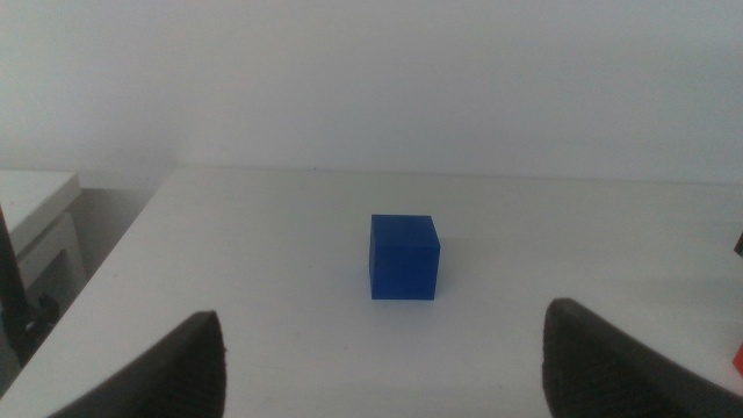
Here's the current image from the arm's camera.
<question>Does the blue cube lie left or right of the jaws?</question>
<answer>right</answer>
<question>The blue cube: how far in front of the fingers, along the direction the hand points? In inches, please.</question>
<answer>9.9 inches</answer>
